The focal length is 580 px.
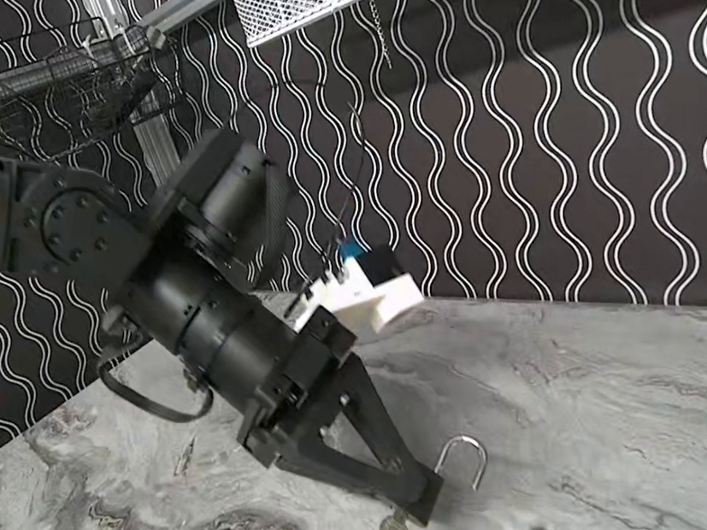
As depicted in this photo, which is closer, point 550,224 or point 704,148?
point 704,148

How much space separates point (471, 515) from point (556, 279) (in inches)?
11.82

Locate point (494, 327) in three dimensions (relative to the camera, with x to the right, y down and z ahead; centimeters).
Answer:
(12.5, 5.4, 57.1)

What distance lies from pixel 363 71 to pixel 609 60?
9.70 inches

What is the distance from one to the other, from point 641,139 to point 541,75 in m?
0.10

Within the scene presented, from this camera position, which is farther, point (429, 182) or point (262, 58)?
point (262, 58)

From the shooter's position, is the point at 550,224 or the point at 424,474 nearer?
the point at 424,474

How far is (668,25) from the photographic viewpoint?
481 millimetres

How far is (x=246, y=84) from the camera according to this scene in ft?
2.48

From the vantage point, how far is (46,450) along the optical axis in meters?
0.60

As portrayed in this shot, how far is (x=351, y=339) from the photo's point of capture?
0.33 m

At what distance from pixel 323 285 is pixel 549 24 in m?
0.32

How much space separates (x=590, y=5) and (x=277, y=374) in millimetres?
399

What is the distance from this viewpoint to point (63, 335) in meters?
0.77

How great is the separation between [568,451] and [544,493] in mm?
40

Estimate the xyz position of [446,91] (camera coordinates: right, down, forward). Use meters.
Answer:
(0.089, -0.168, 0.606)

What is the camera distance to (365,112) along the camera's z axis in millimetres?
673

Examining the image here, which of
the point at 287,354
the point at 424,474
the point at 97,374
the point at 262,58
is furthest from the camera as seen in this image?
the point at 97,374

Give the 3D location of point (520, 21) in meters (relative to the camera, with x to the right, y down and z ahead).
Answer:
(0.143, -0.205, 0.540)

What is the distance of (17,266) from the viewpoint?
27.9 centimetres

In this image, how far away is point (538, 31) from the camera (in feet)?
1.76

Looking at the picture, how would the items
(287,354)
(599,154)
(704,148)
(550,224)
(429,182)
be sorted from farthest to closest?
(429,182) → (550,224) → (599,154) → (704,148) → (287,354)

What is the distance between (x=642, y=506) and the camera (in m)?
0.36
